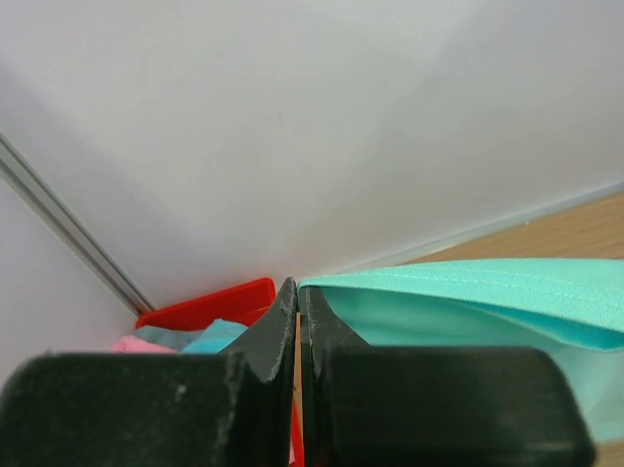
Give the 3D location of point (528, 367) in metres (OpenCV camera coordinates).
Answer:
(0.019, 0.012, 0.034)

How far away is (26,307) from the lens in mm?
520

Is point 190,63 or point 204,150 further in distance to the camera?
point 204,150

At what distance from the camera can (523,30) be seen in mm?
603

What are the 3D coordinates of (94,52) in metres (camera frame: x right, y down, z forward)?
(-0.280, -0.233, 0.503)

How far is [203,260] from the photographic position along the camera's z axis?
0.77 metres

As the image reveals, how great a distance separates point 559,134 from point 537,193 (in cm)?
13.8

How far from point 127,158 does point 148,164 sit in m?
0.03

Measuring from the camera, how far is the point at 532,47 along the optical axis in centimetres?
62.4

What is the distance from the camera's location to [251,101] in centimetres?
58.8

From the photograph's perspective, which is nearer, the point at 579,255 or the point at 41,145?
the point at 41,145

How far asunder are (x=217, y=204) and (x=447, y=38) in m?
0.45

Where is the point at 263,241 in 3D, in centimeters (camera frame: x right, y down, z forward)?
(-9.5, 1.5, 77.0)

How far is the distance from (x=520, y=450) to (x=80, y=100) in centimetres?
63.7

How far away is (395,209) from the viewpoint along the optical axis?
78.8 centimetres

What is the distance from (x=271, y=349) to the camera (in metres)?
0.08

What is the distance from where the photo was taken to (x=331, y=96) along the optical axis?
60.9 centimetres

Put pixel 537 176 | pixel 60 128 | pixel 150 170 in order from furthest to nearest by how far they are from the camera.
1. pixel 537 176
2. pixel 150 170
3. pixel 60 128

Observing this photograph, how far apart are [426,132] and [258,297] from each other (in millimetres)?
452

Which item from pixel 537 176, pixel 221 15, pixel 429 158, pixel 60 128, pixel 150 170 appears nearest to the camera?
pixel 221 15

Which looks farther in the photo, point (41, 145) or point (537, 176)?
point (537, 176)

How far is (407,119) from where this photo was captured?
66.3 cm

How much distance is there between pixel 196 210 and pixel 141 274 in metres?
0.19
